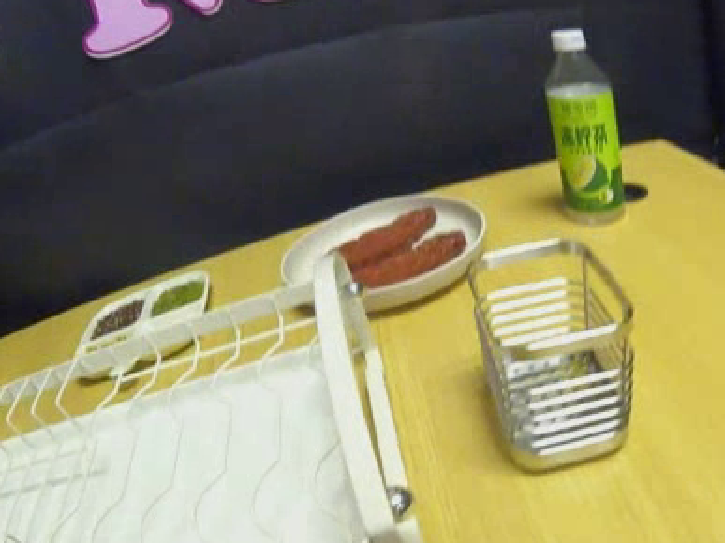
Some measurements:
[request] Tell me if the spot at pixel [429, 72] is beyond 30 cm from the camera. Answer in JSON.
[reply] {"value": true}
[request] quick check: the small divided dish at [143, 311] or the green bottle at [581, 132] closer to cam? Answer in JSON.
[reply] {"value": "green bottle"}
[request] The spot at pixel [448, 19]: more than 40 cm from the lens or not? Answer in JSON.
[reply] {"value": true}
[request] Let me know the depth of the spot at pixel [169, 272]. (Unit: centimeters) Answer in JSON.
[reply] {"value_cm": 74}
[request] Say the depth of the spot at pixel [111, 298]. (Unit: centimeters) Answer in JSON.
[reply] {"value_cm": 74}
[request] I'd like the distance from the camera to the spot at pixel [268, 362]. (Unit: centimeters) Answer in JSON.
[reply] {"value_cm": 45}
